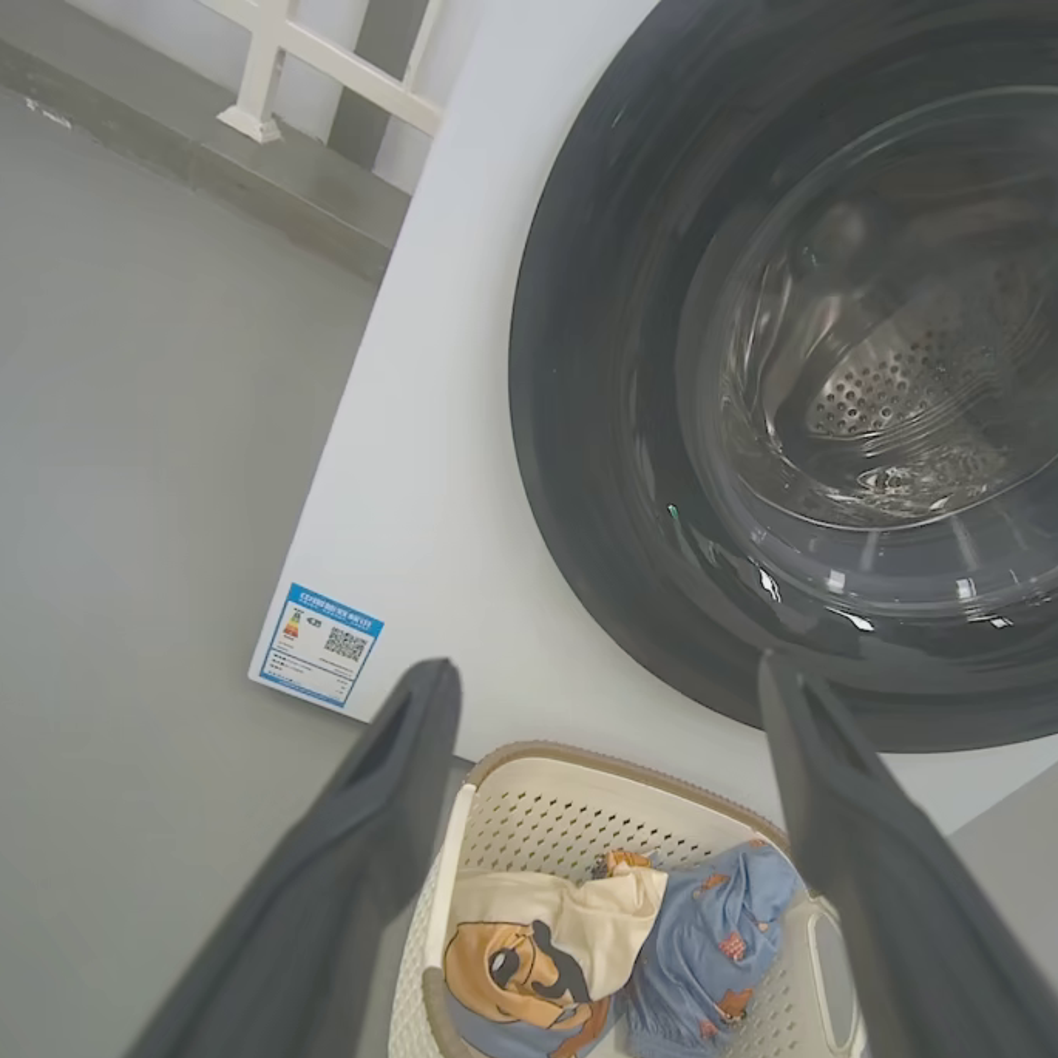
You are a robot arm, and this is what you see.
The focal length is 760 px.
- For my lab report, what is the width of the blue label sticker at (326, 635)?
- 6.4 centimetres
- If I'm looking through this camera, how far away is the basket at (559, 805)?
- 54.1 centimetres
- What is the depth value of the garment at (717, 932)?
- 50.5 centimetres
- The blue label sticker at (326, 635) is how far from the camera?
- 52.5 centimetres
